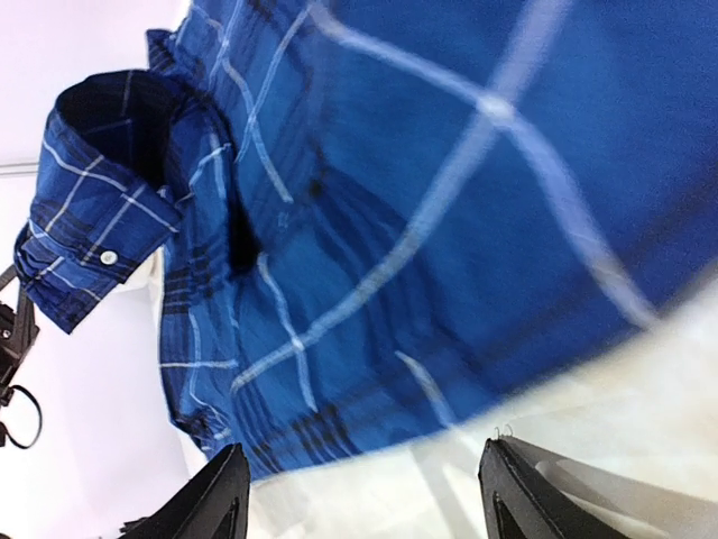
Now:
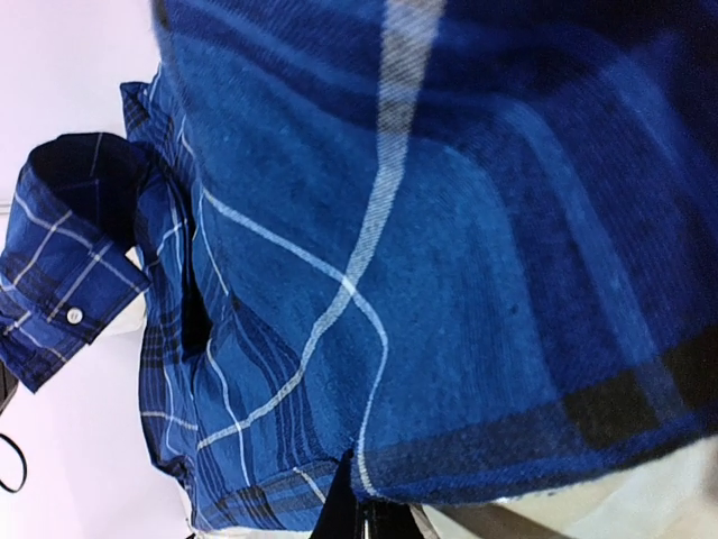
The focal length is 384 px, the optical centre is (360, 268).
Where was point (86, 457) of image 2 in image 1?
[90, 420]
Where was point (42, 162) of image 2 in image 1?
[70, 106]
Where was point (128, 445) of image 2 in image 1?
[132, 407]
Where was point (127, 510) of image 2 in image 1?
[129, 474]
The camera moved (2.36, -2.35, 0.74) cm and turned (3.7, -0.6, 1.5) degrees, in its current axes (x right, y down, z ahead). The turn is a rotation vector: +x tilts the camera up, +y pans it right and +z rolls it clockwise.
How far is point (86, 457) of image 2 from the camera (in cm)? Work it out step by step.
Match in image 1: (90, 420)
Lens distortion: too large to triangulate
Estimated depth ≈ 55.7 cm
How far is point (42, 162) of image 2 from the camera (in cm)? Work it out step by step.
Match in image 1: (70, 106)
Lens distortion: too large to triangulate
Estimated depth ≈ 21.8 cm
